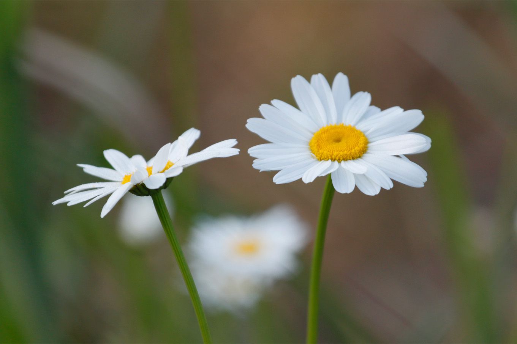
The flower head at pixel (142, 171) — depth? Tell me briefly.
Maybe 7.4 inches.
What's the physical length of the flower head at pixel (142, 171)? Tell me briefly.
Looks like 2.0 inches.
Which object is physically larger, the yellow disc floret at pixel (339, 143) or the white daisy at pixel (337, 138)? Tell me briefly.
my pick is the white daisy
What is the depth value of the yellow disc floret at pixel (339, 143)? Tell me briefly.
Close to 7.9 inches.
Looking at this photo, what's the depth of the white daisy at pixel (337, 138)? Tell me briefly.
8.0 inches.
